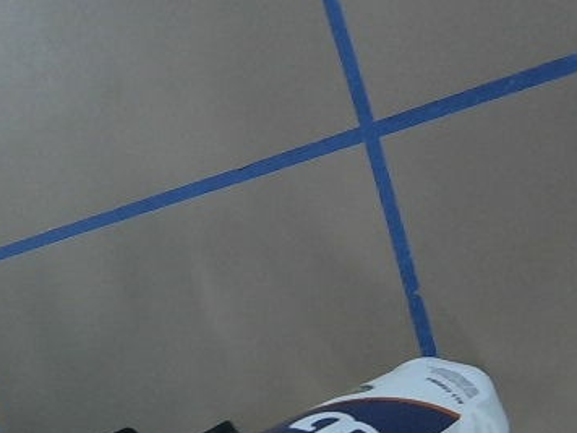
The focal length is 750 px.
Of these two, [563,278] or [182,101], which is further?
[182,101]

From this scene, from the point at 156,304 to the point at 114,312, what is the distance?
0.136 ft

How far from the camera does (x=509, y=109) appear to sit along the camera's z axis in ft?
1.403

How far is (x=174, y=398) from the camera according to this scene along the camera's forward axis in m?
0.550

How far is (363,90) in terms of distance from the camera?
466 mm

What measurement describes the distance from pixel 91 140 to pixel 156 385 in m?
0.192

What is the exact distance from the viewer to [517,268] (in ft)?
1.416

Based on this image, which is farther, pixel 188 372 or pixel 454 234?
pixel 188 372

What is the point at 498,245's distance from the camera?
0.435m

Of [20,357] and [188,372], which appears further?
[20,357]

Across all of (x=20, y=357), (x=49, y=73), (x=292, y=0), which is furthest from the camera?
(x=20, y=357)

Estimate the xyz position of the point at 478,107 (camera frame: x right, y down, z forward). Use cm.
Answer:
(10.9, -6.2, 43.5)

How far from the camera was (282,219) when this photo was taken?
497 millimetres

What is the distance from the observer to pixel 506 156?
1.411ft

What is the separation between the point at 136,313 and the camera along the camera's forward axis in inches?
22.02

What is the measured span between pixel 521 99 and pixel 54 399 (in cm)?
42.8

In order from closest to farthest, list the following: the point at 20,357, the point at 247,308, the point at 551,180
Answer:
the point at 551,180 < the point at 247,308 < the point at 20,357

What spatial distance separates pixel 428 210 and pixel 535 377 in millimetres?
114

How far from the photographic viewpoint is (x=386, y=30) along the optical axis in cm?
45.6

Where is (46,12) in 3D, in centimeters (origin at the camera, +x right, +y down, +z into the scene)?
(-18.7, -15.7, 57.7)

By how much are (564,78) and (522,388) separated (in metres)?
0.176

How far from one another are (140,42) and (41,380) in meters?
0.287

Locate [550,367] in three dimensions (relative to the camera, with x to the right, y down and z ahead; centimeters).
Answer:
(14.9, 8.6, 42.7)
